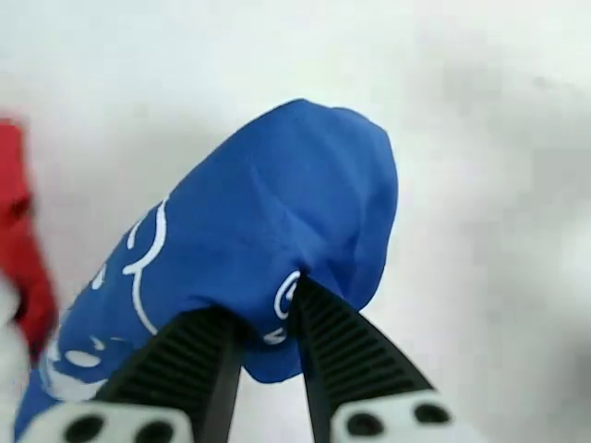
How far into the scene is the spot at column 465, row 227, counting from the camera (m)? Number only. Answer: 0.250
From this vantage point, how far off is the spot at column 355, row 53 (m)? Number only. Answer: 0.238
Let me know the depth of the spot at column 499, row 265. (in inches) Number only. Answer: 9.9
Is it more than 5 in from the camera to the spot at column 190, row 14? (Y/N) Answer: Y
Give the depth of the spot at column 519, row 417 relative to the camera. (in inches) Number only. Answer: 10.6
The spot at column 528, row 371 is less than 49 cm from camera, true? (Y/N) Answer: Y
